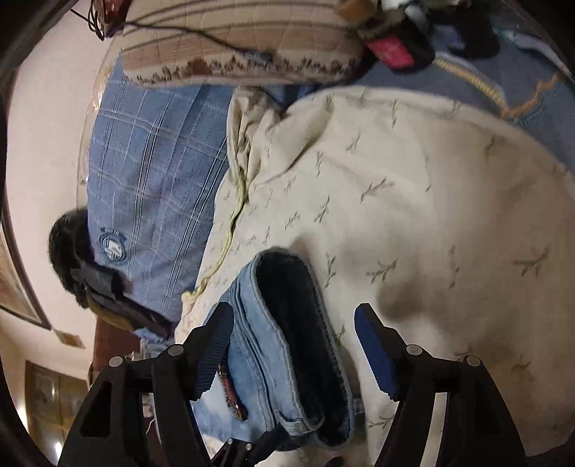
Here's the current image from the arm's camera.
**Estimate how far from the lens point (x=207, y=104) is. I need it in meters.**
About 0.327 meters.

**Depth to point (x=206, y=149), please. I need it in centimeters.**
About 37.2 centimeters.

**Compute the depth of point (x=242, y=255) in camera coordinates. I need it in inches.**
About 12.7 inches.

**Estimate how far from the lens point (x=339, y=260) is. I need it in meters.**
About 0.151 meters.

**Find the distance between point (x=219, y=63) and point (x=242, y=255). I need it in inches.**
About 10.2 inches.

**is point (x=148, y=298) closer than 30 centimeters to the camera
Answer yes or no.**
No.

